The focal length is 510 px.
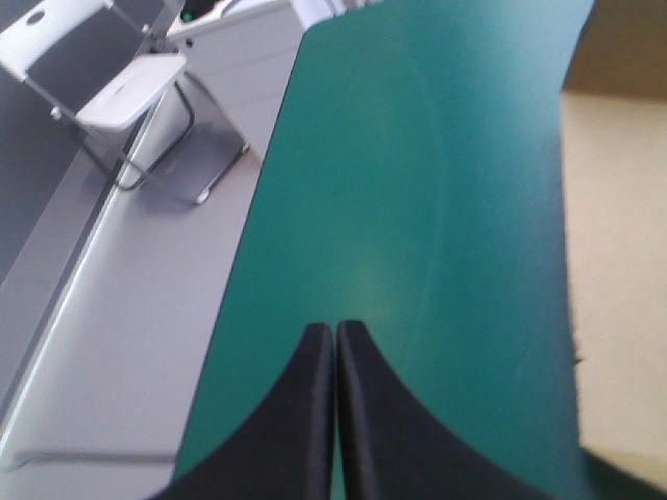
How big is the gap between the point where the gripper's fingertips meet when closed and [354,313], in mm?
269

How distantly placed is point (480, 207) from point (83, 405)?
1.575 m

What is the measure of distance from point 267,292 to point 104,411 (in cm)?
135.9

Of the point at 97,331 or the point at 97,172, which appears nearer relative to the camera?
the point at 97,331

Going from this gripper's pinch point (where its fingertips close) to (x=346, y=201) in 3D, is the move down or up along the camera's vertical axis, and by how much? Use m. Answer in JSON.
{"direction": "up", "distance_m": 0.052}

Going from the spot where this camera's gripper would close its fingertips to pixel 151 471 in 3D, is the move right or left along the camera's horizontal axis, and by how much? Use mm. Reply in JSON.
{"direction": "left", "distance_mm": 463}

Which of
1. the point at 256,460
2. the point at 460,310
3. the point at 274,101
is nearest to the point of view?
the point at 256,460

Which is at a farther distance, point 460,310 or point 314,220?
point 314,220

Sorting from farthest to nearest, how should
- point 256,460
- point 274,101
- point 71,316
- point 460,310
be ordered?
point 71,316
point 274,101
point 460,310
point 256,460

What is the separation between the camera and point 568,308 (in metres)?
0.325

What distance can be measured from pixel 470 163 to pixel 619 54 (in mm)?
128

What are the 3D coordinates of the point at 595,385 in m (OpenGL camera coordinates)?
(0.148, -0.090, -0.290)

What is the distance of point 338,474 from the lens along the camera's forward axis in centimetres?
32.0

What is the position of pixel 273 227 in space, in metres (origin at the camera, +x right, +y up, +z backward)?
(-0.052, -0.003, -0.477)

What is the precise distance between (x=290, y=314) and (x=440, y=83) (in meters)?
0.273

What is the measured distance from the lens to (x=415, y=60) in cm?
55.0

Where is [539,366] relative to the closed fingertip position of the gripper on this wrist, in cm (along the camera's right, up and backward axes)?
(12.4, -5.4, -19.1)

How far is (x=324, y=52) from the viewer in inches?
24.91

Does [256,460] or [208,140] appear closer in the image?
[256,460]

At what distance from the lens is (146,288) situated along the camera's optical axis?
178.8 cm

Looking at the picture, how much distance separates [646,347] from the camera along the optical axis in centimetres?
29.2

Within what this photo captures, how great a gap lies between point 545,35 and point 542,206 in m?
0.210

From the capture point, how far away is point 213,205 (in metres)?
1.904

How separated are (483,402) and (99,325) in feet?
5.657

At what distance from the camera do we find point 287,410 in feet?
0.261

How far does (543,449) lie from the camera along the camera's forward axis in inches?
11.21

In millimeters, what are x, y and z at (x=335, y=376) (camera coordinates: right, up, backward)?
(1, -29, -99)
